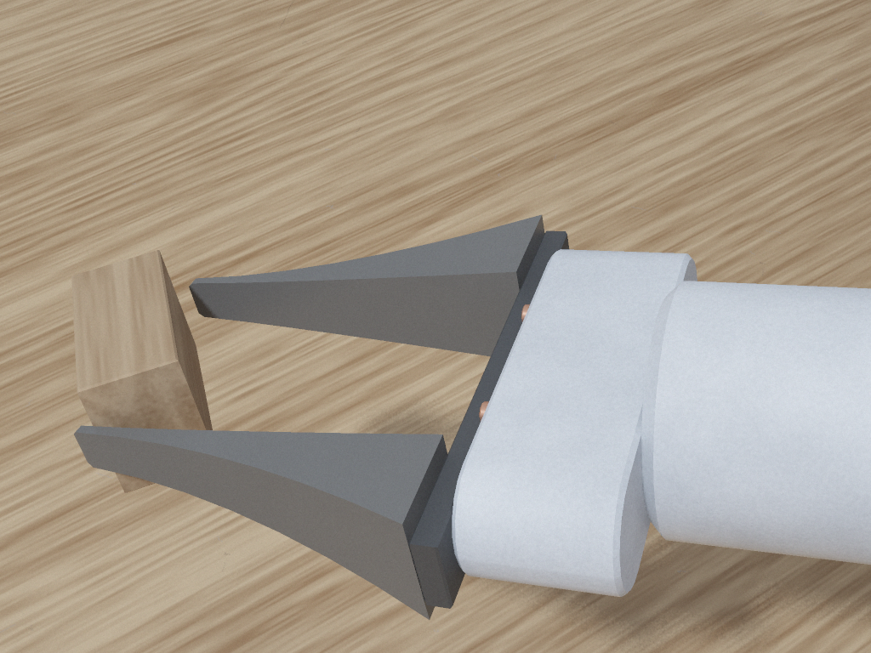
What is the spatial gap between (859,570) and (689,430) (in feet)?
1.032

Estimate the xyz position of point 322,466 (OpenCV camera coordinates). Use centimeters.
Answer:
(-2.3, 2.9, 24.4)

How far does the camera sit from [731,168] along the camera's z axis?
2.129ft

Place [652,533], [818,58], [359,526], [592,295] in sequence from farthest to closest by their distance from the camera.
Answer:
[818,58] > [652,533] > [592,295] > [359,526]

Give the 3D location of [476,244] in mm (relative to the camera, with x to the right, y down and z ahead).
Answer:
(10, -21, 298)

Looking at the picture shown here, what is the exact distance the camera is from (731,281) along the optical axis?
0.600 metres

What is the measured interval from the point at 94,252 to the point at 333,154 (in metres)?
0.139

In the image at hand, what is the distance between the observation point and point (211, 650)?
0.480m

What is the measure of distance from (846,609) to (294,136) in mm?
378

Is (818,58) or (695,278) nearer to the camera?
(695,278)

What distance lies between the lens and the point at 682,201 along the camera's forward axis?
634mm

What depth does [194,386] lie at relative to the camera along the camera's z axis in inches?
11.54

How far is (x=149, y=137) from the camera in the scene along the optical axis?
665mm

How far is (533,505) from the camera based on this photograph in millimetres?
225

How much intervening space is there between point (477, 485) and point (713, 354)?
0.052 meters

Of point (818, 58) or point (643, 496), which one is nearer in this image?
point (643, 496)

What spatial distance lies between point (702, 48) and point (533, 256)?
462 millimetres

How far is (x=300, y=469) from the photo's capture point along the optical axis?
245 mm

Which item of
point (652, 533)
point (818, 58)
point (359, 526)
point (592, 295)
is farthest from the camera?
point (818, 58)

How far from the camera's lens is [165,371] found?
275 mm

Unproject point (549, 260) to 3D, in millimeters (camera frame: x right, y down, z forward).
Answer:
(28, -16, 286)

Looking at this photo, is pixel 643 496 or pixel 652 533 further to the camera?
pixel 652 533

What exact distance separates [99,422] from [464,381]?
0.979 feet
